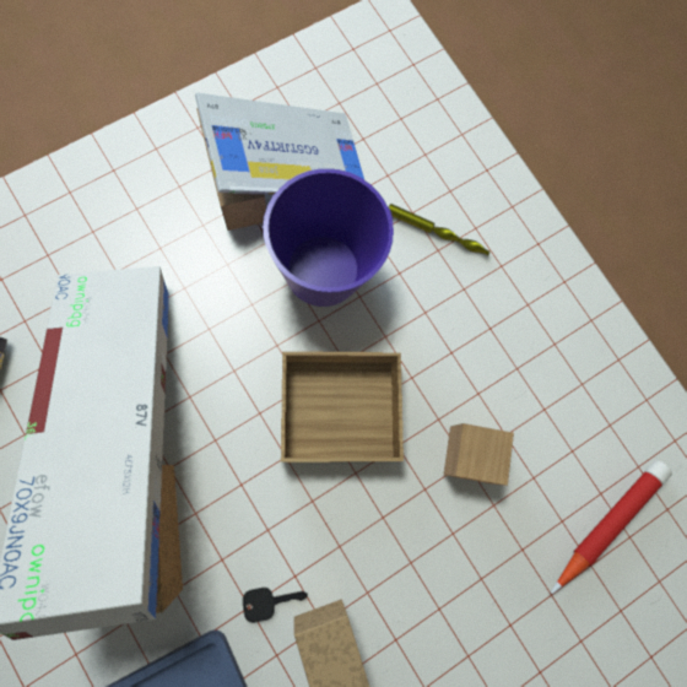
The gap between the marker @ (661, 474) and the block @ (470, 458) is 7.6 cm.
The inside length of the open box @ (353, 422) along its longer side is 8.2 cm.
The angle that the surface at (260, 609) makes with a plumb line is 90 degrees.
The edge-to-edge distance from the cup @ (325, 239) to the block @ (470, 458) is 12.2 cm.
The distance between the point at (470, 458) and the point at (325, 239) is 20.3 cm.
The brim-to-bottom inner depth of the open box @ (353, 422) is 3.1 cm.
